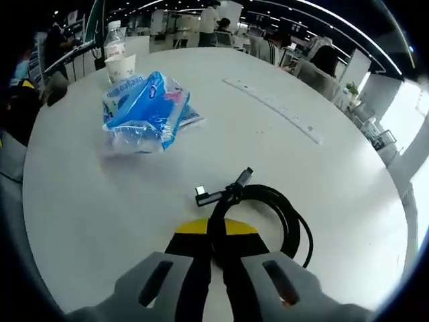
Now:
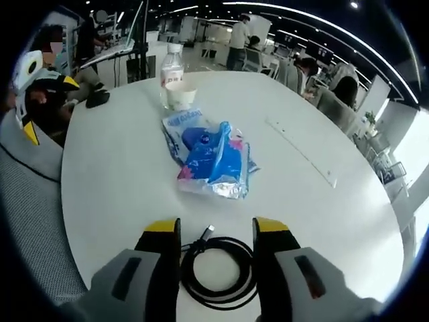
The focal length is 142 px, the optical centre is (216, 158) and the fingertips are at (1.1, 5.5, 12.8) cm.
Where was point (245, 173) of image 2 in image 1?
[175, 121]
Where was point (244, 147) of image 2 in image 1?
[182, 97]
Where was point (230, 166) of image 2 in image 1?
[155, 116]
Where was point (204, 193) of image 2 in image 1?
[126, 152]
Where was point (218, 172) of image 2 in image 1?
[127, 118]
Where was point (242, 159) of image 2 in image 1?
[174, 108]
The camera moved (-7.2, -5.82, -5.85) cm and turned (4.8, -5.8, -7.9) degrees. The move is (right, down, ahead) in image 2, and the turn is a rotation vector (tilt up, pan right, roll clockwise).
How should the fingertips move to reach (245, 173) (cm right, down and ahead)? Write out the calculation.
In image 1: (175, 121)
Lens distortion: small
Corrected for the turn = (175, 121) rotated by (-4.8, 5.8, 7.9) degrees = (195, 130)
Parallax in x = 195 - 245 = -50 px
Pixels from centre = 195 - 216 = -21 px
Depth = (focal length * move right - pixels from centre * move ahead) / parallax = (142 * (-7.2) - (-21) * (-5.85)) / (-50) = (-1022.4 - 122.85) / (-50) = -1145.25 / (-50) = 22.9 cm
Right of the camera: about 4.8 cm
Down from the camera: about 2.5 cm
Offset = (right, down, depth) - fingertips = (4.8, 2.5, 22.9) - (1.1, 5.5, 12.8) = (3.7, -3.0, 10.1) cm
Between the fingers? no
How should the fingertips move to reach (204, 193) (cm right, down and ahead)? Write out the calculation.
In image 1: (126, 152)
Lens distortion: too large to triangulate
Estimated depth: about 18.9 cm
Right of the camera = (x - centre x) * depth / focal length = (204 - 216) * 18.9 / 142 = -1.6 cm
Down from the camera = (y - centre y) * depth / focal length = (193 - 158) * 18.9 / 142 = 4.7 cm
Offset = (right, down, depth) - fingertips = (-1.6, 4.7, 18.9) - (1.1, 5.5, 12.8) = (-2.7, -0.8, 6.1) cm
Between the fingers? no
